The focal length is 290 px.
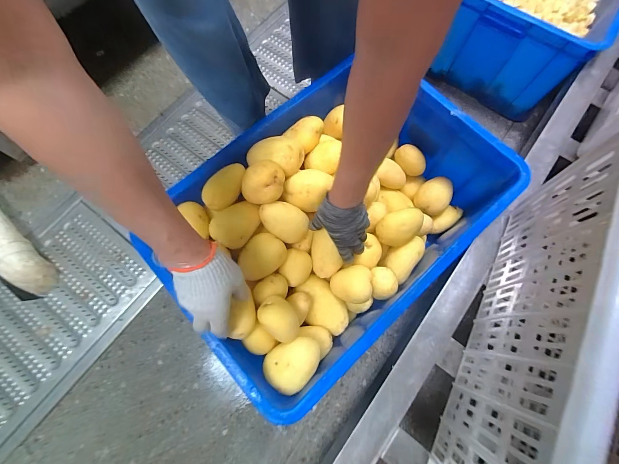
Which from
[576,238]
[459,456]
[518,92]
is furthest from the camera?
[518,92]

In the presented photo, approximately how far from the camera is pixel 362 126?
0.31 metres

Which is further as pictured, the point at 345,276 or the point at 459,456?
the point at 345,276

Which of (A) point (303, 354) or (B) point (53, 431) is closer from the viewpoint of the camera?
(A) point (303, 354)

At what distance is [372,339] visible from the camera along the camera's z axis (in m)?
0.42

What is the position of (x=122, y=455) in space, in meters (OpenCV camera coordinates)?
(-0.392, 0.469, 0.605)

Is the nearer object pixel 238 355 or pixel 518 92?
pixel 238 355

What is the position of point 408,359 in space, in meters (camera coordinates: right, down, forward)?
(0.156, 0.202, 0.456)

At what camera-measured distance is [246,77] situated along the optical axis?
1.880ft

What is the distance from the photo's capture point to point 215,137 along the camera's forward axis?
824 millimetres

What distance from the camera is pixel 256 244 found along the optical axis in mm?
507

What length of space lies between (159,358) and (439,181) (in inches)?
29.55

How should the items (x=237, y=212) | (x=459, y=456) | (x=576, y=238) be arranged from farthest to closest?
(x=237, y=212)
(x=459, y=456)
(x=576, y=238)

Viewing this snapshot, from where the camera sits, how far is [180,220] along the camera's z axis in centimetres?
31.7

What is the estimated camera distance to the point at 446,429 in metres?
0.40

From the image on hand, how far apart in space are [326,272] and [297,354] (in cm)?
15.7

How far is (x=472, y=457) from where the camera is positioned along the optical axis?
0.31m

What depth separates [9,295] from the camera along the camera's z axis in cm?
70.6

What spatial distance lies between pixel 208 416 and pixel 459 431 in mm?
500

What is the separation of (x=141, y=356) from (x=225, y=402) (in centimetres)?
22.0

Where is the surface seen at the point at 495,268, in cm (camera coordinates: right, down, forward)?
(31.0, 6.1, 48.1)

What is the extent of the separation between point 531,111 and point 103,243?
1280 millimetres

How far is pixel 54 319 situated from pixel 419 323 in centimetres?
81.5
